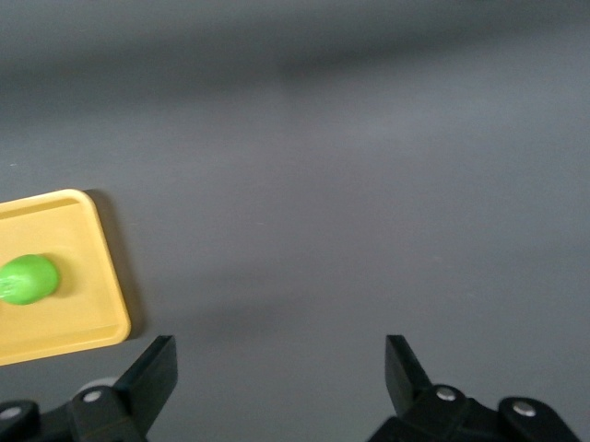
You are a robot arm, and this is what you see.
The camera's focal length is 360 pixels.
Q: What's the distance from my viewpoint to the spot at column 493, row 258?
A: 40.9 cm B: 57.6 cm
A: B
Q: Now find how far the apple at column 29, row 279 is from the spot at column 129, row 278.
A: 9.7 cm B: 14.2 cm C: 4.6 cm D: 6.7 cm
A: B
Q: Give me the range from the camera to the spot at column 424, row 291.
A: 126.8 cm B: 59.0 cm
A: B
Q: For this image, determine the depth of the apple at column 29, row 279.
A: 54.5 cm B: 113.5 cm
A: A
